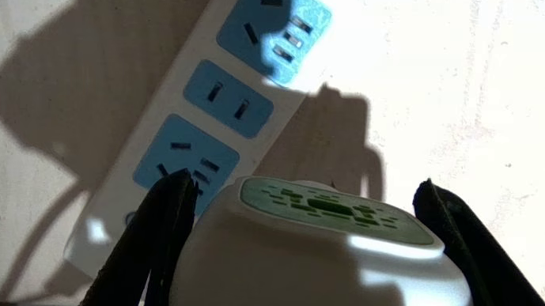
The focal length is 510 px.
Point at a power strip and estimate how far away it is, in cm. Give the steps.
Location: (258, 51)
Endpoints: (164, 77), (273, 142)
Apparent size = sqrt((273 - 164)**2 + (142 - 77)**2) = 127 px
True size ~ 5.2 cm
Depth = focal length * true size / apparent size = 510 * 5.2 / 127 = 20.9 cm
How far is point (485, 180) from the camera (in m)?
0.252
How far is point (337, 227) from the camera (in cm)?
8.5
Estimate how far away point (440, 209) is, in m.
0.107
